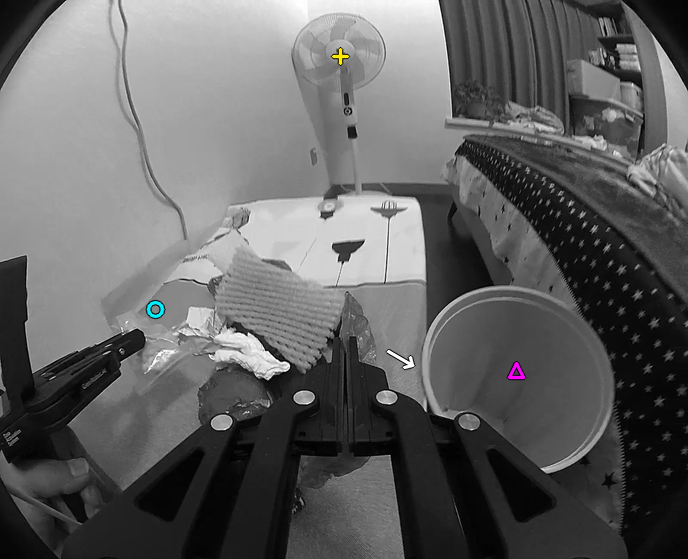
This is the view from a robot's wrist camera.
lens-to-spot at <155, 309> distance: 36.5 cm.
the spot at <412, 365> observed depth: 23.7 cm.
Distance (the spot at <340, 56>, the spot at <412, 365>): 126.2 cm.
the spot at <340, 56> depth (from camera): 86.3 cm.
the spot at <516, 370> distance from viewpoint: 34.4 cm.
